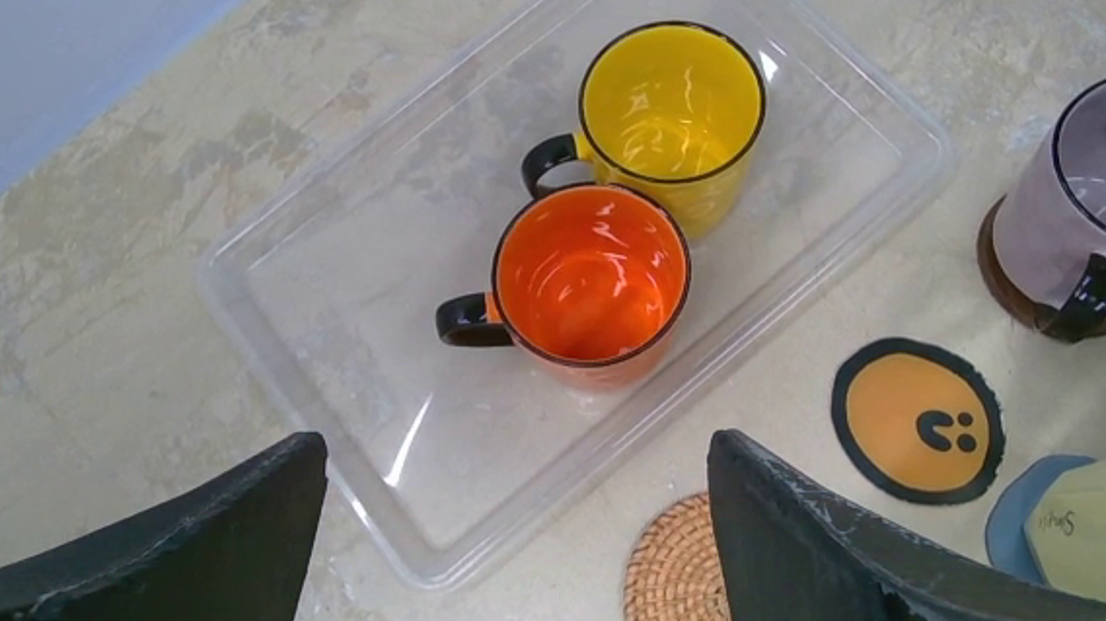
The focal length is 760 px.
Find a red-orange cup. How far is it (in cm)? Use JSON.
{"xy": [590, 279], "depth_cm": 41.2}
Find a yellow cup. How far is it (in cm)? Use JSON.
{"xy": [668, 104], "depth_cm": 42.1}
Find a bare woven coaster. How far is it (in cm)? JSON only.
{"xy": [684, 596], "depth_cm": 37.9}
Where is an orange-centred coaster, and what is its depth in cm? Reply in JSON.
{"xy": [918, 417], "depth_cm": 39.3}
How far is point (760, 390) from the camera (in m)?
0.406
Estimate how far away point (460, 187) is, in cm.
45.5
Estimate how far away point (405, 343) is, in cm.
43.3
